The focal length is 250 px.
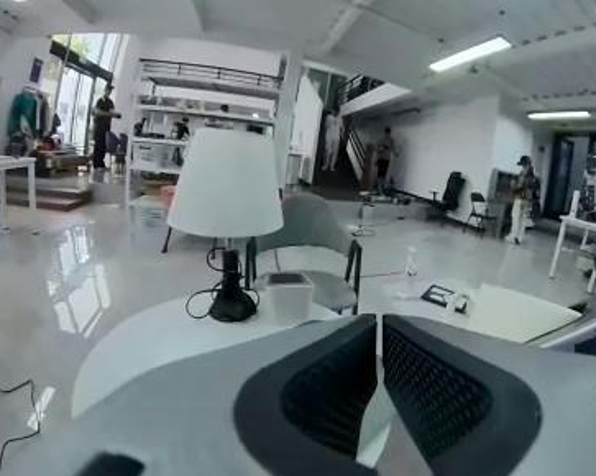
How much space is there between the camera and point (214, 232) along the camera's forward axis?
40.0 cm

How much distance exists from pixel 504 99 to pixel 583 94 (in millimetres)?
1488

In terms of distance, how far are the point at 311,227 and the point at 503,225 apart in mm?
4375

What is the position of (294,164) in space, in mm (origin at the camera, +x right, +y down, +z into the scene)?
(-123, -1708, 5809)

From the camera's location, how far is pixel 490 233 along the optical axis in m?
3.663

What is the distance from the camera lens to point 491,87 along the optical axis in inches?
118.88

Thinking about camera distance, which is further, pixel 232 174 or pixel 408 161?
pixel 408 161

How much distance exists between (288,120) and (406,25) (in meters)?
2.125

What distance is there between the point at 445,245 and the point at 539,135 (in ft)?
11.843

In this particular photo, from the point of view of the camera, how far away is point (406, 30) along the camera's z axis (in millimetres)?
2252

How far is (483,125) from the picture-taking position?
3.394m

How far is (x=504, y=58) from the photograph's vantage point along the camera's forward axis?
194.4 cm

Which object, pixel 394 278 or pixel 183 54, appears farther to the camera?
pixel 183 54

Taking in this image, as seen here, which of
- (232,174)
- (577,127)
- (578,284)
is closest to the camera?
(232,174)

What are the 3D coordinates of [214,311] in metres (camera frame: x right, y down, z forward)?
(-0.172, 0.148, 0.524)

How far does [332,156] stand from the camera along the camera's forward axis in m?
5.483

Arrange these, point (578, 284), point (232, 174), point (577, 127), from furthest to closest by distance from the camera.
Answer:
1. point (577, 127)
2. point (578, 284)
3. point (232, 174)

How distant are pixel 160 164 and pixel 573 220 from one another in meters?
5.163

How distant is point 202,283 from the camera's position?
1985 mm

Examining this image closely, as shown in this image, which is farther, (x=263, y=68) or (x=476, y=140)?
(x=263, y=68)

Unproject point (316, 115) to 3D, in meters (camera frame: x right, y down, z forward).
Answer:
(0.304, -2.804, 5.346)

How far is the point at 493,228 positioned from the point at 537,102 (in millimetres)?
2690

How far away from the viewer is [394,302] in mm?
1018
